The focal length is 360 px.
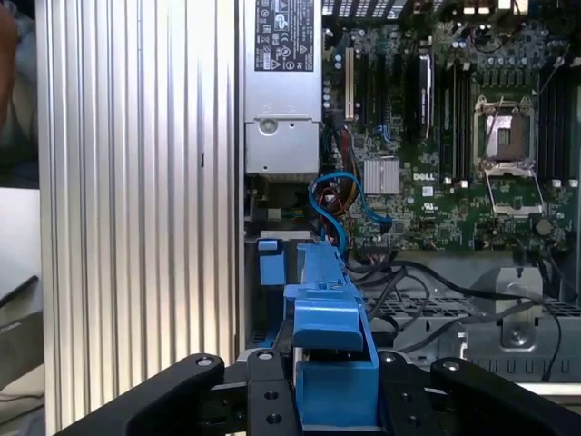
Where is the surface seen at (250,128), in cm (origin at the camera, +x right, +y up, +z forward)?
(-3.4, 8.0, 30.4)

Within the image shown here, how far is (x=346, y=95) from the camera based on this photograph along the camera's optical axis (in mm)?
435

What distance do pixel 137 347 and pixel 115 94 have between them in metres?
0.331

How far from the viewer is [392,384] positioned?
10.5 centimetres

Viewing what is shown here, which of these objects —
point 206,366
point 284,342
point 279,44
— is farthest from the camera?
point 279,44

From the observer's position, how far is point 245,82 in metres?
0.303

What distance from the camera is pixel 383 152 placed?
444 mm

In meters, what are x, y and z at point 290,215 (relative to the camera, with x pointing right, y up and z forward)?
(0.000, 0.008, 0.388)

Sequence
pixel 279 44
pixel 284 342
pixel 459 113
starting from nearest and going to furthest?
1. pixel 284 342
2. pixel 279 44
3. pixel 459 113

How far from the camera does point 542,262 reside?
1.484ft

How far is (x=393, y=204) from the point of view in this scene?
1.480ft

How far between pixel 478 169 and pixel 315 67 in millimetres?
267

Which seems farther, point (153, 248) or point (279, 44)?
point (153, 248)

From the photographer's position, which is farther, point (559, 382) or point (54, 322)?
point (54, 322)

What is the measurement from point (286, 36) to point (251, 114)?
73 mm

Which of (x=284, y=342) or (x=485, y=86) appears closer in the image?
(x=284, y=342)

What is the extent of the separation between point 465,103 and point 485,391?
0.421 meters

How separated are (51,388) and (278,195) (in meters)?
0.396

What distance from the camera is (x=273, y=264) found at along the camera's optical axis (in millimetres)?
319

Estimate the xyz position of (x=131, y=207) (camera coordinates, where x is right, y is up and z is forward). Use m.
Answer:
(-0.206, 0.020, 0.465)

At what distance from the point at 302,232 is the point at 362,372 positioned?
217 millimetres

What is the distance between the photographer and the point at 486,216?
0.454 meters

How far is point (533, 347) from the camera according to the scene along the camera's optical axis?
376mm
